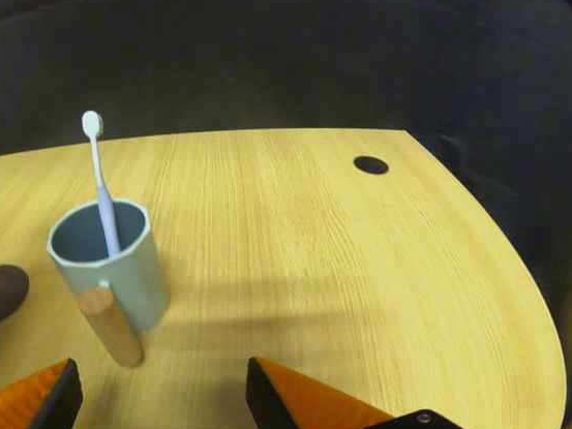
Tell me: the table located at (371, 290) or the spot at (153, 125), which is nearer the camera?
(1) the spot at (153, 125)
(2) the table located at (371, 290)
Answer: 2
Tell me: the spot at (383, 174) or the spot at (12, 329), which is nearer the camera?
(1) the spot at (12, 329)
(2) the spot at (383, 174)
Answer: 1
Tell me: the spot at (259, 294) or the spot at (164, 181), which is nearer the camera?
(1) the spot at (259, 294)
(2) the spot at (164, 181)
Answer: 1
